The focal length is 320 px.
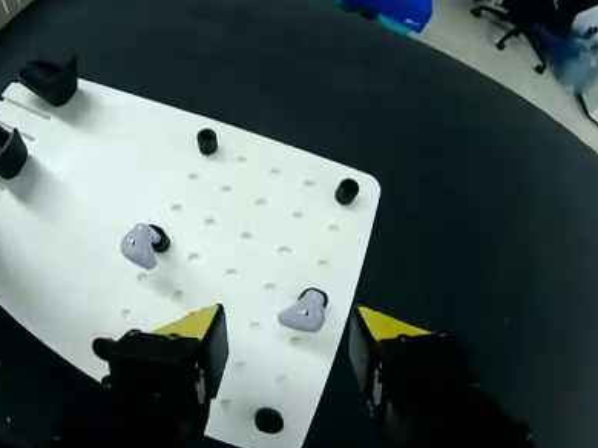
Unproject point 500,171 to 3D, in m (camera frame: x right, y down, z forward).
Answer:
(0.156, -0.037, 0.213)

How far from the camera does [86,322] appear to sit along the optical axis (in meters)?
0.131

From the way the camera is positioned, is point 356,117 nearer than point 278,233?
No

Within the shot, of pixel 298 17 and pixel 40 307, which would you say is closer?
pixel 40 307

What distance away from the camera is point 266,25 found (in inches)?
9.15

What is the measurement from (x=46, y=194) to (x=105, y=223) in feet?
0.159

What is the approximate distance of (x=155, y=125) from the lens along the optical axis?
17.3 cm

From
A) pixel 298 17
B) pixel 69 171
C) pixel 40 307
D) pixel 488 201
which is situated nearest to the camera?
pixel 40 307

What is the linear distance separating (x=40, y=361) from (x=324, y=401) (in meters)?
0.153

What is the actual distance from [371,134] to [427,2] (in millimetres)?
1096

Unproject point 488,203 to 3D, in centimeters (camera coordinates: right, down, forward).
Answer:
(13.3, -1.1, 20.0)

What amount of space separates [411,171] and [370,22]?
6.48 inches

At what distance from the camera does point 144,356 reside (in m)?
0.070

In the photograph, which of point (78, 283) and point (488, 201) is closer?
point (78, 283)

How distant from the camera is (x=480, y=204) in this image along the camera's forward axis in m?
0.198

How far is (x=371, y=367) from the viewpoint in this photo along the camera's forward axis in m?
0.089

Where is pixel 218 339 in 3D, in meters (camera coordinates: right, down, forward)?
(-0.025, 0.037, 0.096)

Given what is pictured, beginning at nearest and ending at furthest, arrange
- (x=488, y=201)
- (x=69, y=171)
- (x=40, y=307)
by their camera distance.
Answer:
(x=40, y=307), (x=69, y=171), (x=488, y=201)

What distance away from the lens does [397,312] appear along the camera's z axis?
16.6cm

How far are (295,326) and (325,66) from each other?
0.189 m

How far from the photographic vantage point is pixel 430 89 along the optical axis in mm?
232

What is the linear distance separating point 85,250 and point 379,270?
158 millimetres

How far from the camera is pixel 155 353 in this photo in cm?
7.3
